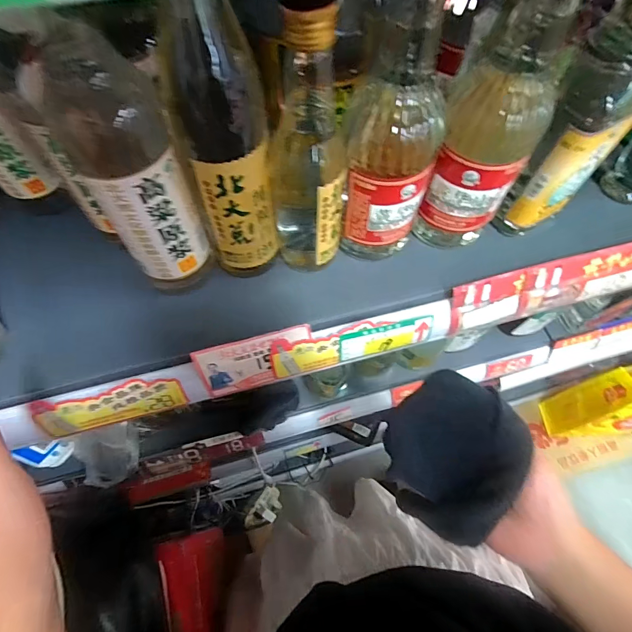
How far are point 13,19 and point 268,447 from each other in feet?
2.652

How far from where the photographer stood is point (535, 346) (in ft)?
2.315

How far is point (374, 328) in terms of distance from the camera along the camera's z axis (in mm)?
335

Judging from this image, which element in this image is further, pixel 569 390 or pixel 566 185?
pixel 569 390

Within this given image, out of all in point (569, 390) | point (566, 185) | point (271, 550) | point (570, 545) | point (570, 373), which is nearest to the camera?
point (570, 545)

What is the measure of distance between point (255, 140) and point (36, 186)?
9.84 inches

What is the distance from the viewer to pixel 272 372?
33.5cm

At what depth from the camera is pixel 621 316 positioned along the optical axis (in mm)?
684

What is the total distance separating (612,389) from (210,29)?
1.214m

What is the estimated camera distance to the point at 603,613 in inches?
11.08

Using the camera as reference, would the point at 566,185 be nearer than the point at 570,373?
Yes

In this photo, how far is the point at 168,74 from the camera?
0.204 m

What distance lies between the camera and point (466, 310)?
35.5 centimetres

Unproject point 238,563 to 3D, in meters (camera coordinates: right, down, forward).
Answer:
(-0.137, 0.434, 0.654)

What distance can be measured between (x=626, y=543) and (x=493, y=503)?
1.450m

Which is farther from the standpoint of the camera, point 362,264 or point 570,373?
point 570,373

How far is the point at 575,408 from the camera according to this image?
1.152 meters

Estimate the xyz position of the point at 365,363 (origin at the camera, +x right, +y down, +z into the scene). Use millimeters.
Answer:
(79, 77, 623)

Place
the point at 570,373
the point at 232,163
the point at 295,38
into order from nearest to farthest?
1. the point at 295,38
2. the point at 232,163
3. the point at 570,373

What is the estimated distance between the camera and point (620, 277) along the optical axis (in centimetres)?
38.5

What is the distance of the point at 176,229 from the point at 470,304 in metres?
0.262

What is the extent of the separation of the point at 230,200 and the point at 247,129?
49 millimetres

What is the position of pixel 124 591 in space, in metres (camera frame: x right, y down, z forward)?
(-0.183, 0.263, 0.352)
